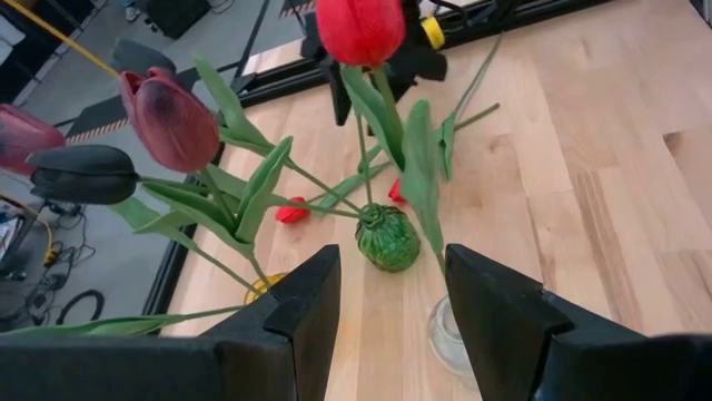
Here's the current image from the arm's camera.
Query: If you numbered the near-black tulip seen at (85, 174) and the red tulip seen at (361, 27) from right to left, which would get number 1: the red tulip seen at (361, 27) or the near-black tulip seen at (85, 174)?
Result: the red tulip
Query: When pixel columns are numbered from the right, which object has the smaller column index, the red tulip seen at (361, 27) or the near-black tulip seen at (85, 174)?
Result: the red tulip
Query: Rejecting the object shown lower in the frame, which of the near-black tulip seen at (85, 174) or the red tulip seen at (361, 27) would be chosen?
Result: the red tulip
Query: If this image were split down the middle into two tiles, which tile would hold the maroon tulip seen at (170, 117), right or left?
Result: left
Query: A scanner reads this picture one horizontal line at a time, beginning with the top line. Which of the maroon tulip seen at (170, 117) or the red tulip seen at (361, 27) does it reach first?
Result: the red tulip
